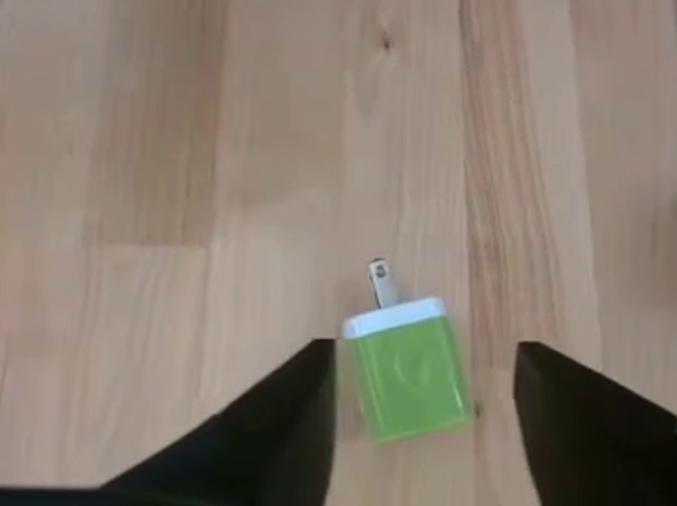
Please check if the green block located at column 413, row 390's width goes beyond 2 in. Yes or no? no
